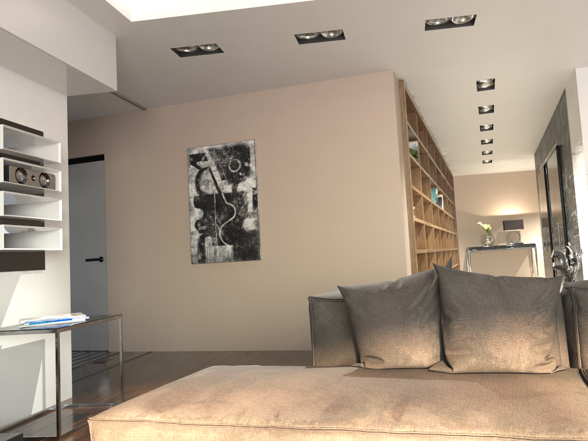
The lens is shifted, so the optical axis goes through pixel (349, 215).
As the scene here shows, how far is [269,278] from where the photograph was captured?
15.8 feet

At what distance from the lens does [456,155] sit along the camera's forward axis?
353 inches

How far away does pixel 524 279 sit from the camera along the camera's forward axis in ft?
6.13

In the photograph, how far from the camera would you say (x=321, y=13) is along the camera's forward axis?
344 centimetres

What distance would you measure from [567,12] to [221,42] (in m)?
2.54

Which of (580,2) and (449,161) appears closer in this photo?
(580,2)

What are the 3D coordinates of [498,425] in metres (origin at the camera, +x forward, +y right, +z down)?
(1.29, 0.38, 0.54)

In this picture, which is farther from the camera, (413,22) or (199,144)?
(199,144)

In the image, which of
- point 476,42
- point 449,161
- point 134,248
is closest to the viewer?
point 476,42

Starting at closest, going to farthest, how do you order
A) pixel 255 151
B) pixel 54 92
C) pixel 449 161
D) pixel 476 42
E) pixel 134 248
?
pixel 54 92 < pixel 476 42 < pixel 255 151 < pixel 134 248 < pixel 449 161

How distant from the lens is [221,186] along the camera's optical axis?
4.97 m

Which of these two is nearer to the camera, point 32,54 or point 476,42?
point 32,54

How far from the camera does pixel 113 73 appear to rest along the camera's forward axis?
3.53 m

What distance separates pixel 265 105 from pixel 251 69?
0.59m

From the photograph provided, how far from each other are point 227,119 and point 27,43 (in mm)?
2349

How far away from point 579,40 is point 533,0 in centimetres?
98

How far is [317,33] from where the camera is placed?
12.5 ft

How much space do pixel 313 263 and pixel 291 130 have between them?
1285 millimetres

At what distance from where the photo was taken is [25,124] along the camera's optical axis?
10.5ft

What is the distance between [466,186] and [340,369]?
32.9 ft

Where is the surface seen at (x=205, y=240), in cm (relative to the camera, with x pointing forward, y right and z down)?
(498, -142, 24)

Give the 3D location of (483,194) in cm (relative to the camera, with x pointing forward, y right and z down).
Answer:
(1140, 302, -46)

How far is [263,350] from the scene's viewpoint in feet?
15.7
